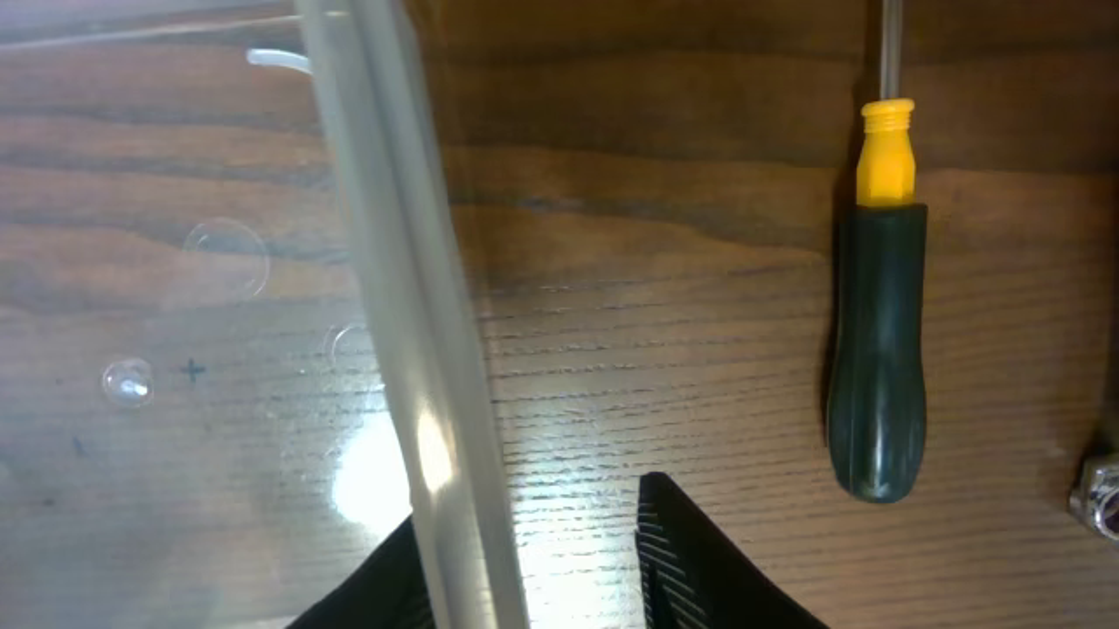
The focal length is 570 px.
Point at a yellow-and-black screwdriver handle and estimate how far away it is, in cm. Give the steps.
Pixel: (876, 393)
Opposite edges: (875, 500), (878, 102)
Apparent size = √((878 − 875)² + (500 − 102)²) = 398 px
Real size ≈ 9.8 cm
Depth = focal length × real size ÷ apparent size = 570 × 9.8 ÷ 398 = 14.0 cm
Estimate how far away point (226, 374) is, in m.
0.146
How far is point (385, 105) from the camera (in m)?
0.132
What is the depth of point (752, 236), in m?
0.144
